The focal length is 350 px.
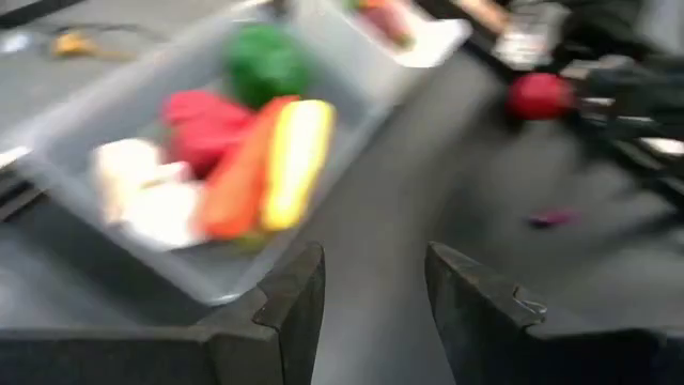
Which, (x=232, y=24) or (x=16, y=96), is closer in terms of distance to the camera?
(x=232, y=24)

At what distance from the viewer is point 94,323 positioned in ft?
0.82

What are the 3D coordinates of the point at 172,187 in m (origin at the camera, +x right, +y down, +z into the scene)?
(-0.135, -0.007, 0.271)

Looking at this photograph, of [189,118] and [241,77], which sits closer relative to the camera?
[189,118]

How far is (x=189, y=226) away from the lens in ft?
0.90

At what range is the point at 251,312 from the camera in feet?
0.21

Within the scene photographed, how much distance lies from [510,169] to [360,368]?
0.33 metres

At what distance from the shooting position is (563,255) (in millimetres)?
438

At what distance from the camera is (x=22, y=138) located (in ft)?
0.75

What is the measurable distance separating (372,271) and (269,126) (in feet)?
0.55

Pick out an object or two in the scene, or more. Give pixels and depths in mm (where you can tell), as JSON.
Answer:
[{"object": "green pepper", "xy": [265, 62], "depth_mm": 323}, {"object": "yellow squash", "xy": [295, 159], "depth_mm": 290}, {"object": "wider clear basket", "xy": [128, 107]}, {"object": "orange carrot", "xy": [241, 171], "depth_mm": 272}]

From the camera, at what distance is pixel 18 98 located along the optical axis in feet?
3.71

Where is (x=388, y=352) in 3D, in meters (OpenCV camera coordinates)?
(0.039, 0.142, 0.313)

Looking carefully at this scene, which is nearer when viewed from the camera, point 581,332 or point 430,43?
point 581,332

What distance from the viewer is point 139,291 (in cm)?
27.0

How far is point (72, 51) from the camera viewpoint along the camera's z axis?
1.27 meters

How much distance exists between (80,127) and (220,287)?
0.17 m

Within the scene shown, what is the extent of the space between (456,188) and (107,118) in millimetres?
368
